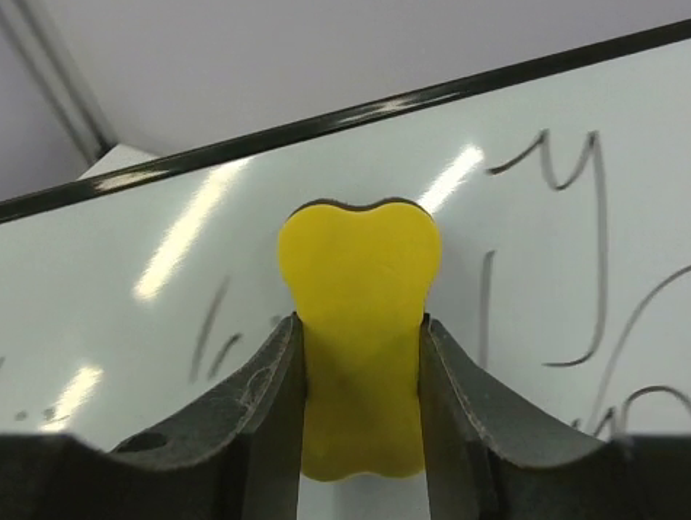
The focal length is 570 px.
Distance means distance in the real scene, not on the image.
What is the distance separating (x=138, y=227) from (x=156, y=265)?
11mm

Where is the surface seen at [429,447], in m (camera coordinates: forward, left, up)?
(0.120, -0.018, -0.040)

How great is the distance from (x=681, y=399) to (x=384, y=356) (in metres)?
0.10

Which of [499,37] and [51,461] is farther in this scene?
[499,37]

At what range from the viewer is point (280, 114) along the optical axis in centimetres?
40.1

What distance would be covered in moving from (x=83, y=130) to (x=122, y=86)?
9.0 centimetres

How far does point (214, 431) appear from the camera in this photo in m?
0.08

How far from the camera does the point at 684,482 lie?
1.29 inches

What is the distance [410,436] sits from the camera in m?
0.14

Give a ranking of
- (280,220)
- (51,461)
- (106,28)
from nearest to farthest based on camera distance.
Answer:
1. (51,461)
2. (280,220)
3. (106,28)

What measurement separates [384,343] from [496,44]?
7.52 inches

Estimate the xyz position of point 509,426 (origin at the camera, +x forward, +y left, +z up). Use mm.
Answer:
(80, -23, -24)

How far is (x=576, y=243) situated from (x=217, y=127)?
35.1 centimetres

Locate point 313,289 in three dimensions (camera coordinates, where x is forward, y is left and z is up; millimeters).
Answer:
(133, 7, -7)

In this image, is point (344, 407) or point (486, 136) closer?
point (344, 407)

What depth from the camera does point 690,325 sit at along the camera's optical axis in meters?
0.17

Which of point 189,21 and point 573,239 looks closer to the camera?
point 573,239

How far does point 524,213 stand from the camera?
6.62 inches

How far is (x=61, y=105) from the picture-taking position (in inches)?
20.77

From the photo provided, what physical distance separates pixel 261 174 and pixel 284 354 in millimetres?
62

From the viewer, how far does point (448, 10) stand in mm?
268

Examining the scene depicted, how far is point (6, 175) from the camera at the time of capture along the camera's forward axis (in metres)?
0.52

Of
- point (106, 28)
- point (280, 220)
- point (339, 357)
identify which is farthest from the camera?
point (106, 28)
